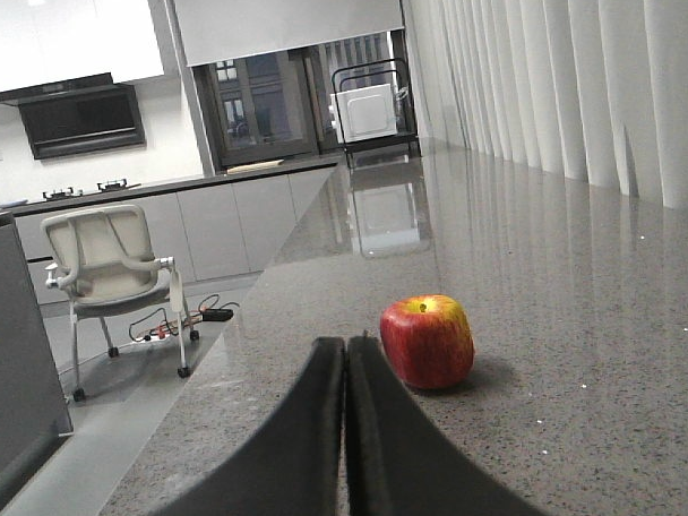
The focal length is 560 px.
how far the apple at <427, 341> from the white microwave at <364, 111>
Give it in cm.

Approximately 238.7 centimetres.

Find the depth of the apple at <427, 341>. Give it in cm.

41.1 centimetres or so.

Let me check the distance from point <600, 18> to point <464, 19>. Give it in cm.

I'd say 123.5 centimetres.

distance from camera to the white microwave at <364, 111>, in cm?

That's 267.1 centimetres.

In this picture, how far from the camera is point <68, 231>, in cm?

Depth: 249.6 centimetres.

